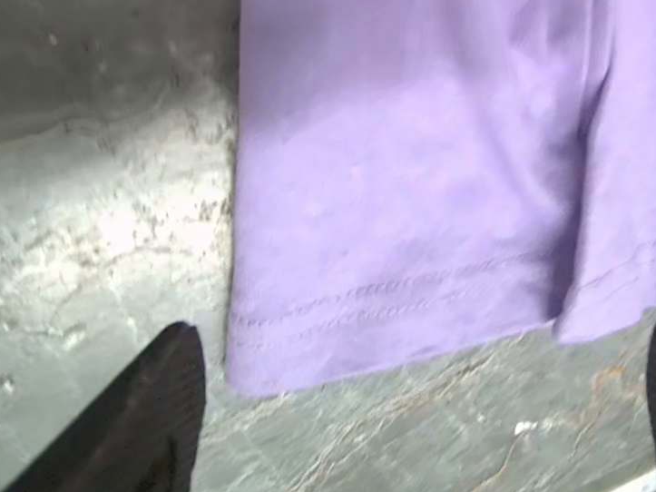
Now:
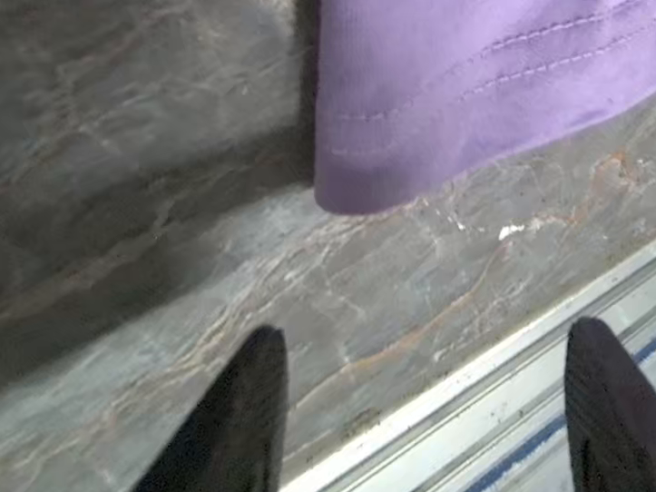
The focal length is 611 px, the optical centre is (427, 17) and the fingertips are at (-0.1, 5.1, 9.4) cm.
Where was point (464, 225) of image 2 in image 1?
[483, 417]
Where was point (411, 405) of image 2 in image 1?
out of view
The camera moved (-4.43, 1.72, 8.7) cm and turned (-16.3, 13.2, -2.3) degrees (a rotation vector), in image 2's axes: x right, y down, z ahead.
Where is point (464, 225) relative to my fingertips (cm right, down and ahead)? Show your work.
Same point in image 1: (483, 417)
Lens distortion: small
Corrected for the turn = (483, 417) rotated by (16.3, -13.2, 2.3) degrees = (331, 203)
Disparity in x = 331 - 464 = -133 px
Pixels from centre = 331 - 427 = -96 px
Depth = (focal length * move right - pixels from centre * move ahead) / disparity = (611 * (-4.43) - (-96) * 8.7) / (-133) = (-2706.73 - (-835.2)) / (-133) = -1871.53 / (-133) = 14.1 cm
Right of the camera ~ 0.8 cm
Down from the camera ~ 4.5 cm
Offset = (right, down, depth) - fingertips = (0.8, 4.5, 14.1) - (-0.1, 5.1, 9.4) = (0.9, -0.6, 4.7) cm
Is that point where the fingertips would close? no
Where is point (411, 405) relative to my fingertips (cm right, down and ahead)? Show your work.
Same point in image 1: out of view, so can't triangulate
Depth by eye ~ 15.9 cm
Right of the camera ~ -0.4 cm
Down from the camera ~ 9.5 cm
Offset = (right, down, depth) - fingertips = (-0.4, 9.5, 15.9) - (-0.1, 5.1, 9.4) = (-0.3, 4.4, 6.5) cm
Is that point where the fingertips would close? no
